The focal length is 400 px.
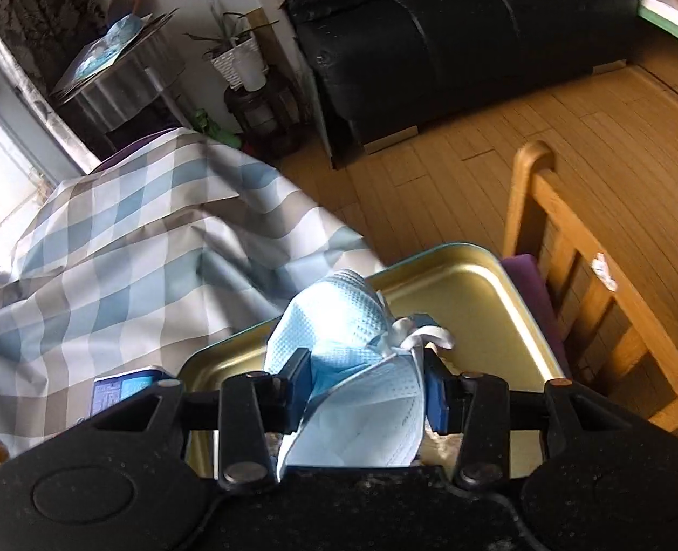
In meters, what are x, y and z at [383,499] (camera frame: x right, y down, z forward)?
(0.006, 0.033, 0.053)

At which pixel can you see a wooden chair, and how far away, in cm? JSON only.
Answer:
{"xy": [597, 313], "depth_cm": 25.3}

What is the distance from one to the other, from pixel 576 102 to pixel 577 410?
117.2cm

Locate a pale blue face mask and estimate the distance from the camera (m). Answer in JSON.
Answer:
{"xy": [349, 367], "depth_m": 0.131}

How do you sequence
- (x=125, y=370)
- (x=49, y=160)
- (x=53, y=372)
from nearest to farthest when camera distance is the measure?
1. (x=125, y=370)
2. (x=53, y=372)
3. (x=49, y=160)

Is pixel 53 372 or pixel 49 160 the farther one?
pixel 49 160

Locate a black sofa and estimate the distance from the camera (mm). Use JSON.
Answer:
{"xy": [464, 10], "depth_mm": 767}

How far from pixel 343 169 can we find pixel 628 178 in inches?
29.43

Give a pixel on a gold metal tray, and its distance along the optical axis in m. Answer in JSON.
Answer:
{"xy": [464, 281], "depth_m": 0.324}

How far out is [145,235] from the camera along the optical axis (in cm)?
51.6

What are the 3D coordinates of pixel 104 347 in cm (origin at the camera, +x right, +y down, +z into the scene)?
(-29.2, 9.1, 43.3)

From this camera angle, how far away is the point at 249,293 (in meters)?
0.442

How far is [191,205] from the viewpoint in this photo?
0.524 meters

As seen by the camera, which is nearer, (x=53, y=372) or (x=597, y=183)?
(x=53, y=372)

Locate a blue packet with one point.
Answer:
(121, 392)

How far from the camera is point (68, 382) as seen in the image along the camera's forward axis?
441mm

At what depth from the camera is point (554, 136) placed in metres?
0.887

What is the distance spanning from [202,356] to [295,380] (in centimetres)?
27.1

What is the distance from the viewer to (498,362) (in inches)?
11.02

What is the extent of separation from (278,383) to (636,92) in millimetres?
1315

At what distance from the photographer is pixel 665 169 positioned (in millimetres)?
710

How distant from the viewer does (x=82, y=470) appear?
0.166ft
